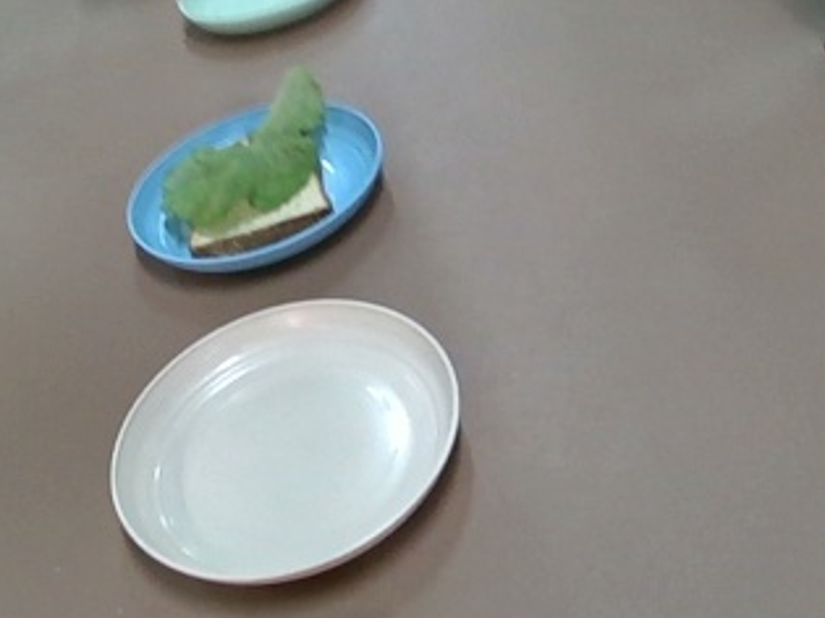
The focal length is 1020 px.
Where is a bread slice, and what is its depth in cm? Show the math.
Pixel: (250, 231)
Edges: (196, 255), (325, 191)
Apparent span = √((325 − 196)² + (255 − 191)²) = 144 px
True span ≈ 10.3 cm
Depth = focal length × true span / apparent span = 1020 × 10.3 / 144 = 73.0 cm
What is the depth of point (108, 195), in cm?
84.2
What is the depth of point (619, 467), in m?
0.501
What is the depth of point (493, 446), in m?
0.533
